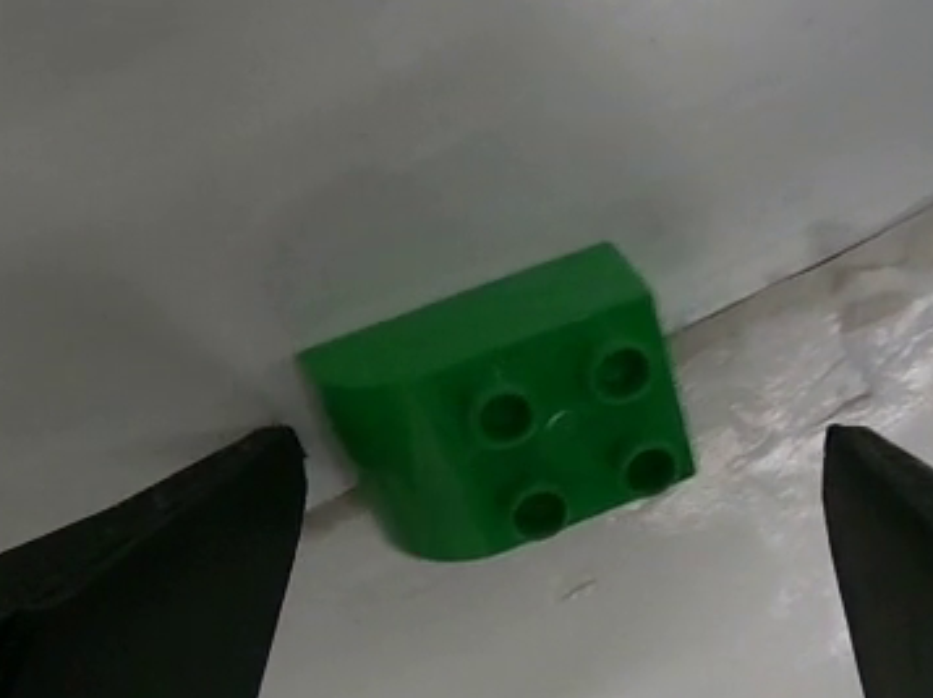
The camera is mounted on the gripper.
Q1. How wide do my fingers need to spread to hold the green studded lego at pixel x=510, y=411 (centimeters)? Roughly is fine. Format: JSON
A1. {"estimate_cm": 5}

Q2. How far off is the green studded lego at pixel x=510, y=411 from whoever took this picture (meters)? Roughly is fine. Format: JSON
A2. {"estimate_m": 0.13}

